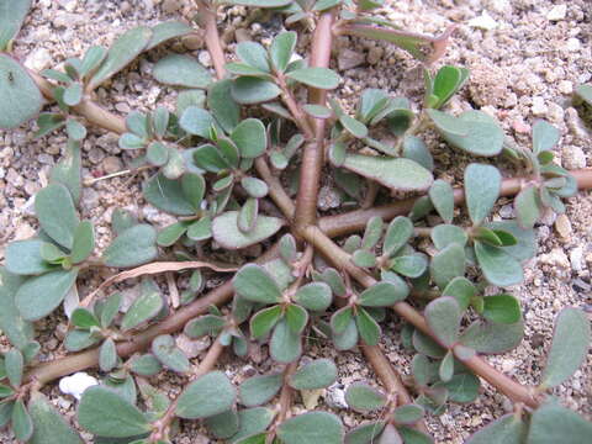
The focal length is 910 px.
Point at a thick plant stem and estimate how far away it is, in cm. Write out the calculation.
Location: (138, 339)
Endpoints: (25, 379), (276, 253)
Size in pixels = sqrt((276 - 25)^2 + (379 - 253)^2) = 281 px
Physical size: about 6.7 cm
Depth = focal length * physical size / size in pixels = 910 * 6.7 / 281 = 21.7 cm
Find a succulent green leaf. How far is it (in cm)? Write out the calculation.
Location: (390, 172)
Endpoints: (345, 160), (431, 181)
Size in pixels = sqrt((431 - 345)^2 + (181 - 160)^2) = 89 px
Physical size: about 2.1 cm
Depth = focal length * physical size / size in pixels = 910 * 2.1 / 89 = 21.5 cm
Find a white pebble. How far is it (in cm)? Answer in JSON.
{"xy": [77, 384], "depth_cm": 21.6}
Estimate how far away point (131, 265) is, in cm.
21.9
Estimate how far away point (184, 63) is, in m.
0.24
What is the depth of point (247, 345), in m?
0.22
